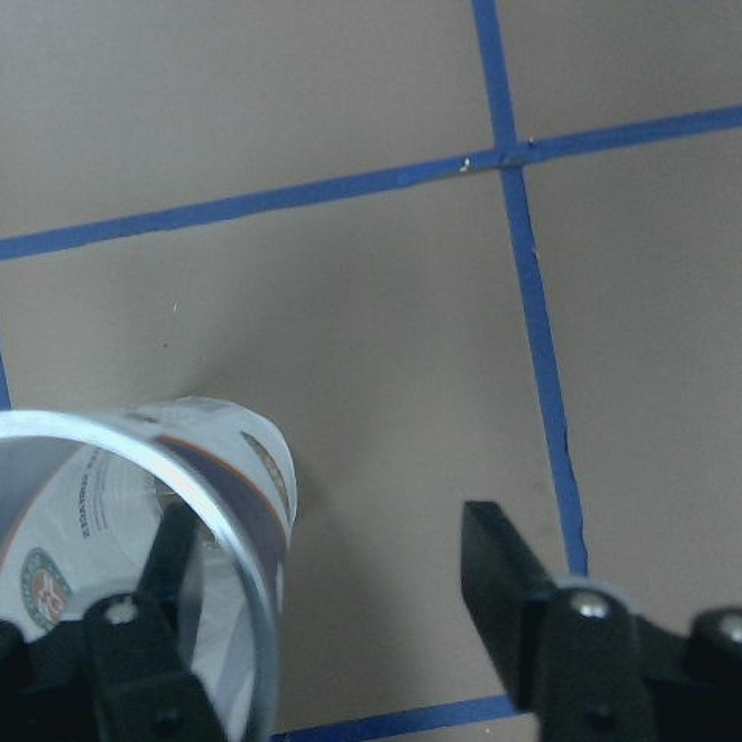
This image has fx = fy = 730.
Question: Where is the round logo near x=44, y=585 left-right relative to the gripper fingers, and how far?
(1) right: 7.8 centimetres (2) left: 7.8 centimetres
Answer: 2

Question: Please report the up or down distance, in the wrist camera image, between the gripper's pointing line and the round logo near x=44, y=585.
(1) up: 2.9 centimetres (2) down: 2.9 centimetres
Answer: 2

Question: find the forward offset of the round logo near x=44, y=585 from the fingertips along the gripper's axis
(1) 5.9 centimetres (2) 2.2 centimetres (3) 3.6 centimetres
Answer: 3

